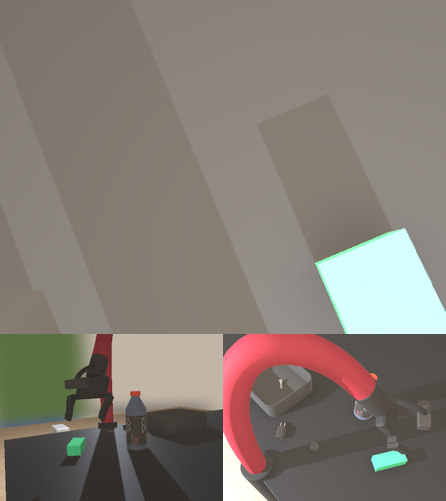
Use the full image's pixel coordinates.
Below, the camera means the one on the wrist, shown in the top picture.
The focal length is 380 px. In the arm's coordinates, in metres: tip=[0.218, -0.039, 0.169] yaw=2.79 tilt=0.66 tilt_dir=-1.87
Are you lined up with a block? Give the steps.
Block: at (401, 332)
Where the gripper would land, going straight down: (292, 286)
Gap right in the image ~ 0.044 m
Gap up in the image ~ -0.016 m
Image right, in the arm's axes = (cos(yaw), sin(yaw)) = (cos(2.79), sin(2.79)) = (-0.939, 0.344)
Image up, in the arm's axes = (-sin(yaw), cos(yaw)) = (-0.344, -0.939)
Move = gap right * image right + gap up * image up = 0.044 * (-0.939, 0.344) + (-0.016) * (-0.344, -0.939) = (-0.036, 0.030) m
Target = tip + move = (0.218, -0.039) + (-0.036, 0.030) = (0.182, -0.009) m
Distance to move = sqrt((-0.036)**2 + 0.030**2) = 0.047 m
Lined up (within 0.02 m)? 0.047 >= 0.02, so no
